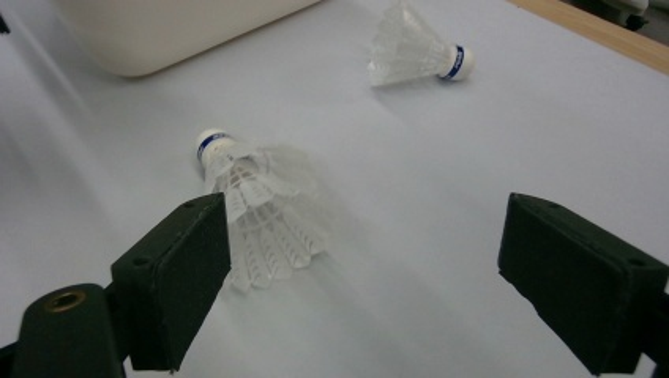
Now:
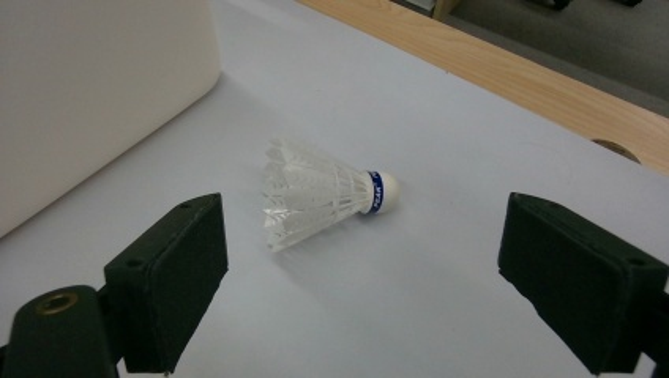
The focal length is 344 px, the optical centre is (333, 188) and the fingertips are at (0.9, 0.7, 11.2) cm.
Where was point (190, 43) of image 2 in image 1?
out of view
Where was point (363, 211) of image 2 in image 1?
[442, 74]
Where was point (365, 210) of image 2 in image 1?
[446, 72]
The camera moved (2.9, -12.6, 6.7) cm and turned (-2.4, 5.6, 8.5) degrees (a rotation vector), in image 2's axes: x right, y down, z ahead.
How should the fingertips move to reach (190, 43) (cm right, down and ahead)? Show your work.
Match in image 1: out of view, so can't triangulate
Depth ≈ 22.0 cm
Right of the camera ≈ -9.3 cm
Down from the camera ≈ -9.4 cm
From the fingertips = (right, down, depth) - fingertips = (-9.3, -9.4, 22.0) - (0.9, 0.7, 11.2) = (-10.2, -10.1, 10.8) cm
Between the fingers? no
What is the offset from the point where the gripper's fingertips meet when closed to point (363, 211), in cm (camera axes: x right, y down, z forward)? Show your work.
Match in image 1: (442, 74)
Lens distortion: small
Corrected for the turn = (442, 74) rotated by (2.4, -5.6, -8.5) degrees = (389, 48)
Shift in y = 48 - 211 = -163 px
Pixels from centre = 48 - 188 = -140 px
Depth = (focal length × move down - pixels from centre × move ahead) / shift = (344 × (-12.6) - (-140) × 6.7) / (-163) = (-4334.4 - (-938)) / (-163) = -3396.4 / (-163) = 20.8 cm
Right of the camera = (x - centre x) × depth / focal length = (363 - 333) × 20.8 / 344 = 1.8 cm
Down from the camera = (y - centre y) × depth / focal length = (211 - 188) × 20.8 / 344 = 1.4 cm
From the fingertips = (right, down, depth) - fingertips = (1.8, 1.4, 20.8) - (0.9, 0.7, 11.2) = (0.9, 0.7, 9.6) cm
Between the fingers? no
